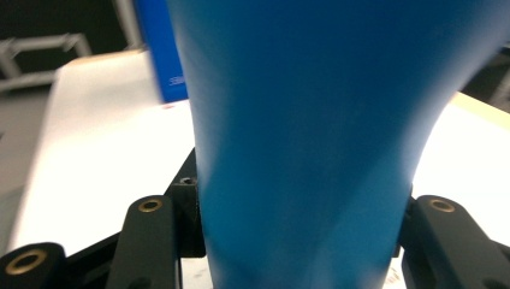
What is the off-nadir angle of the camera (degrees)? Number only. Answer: 51
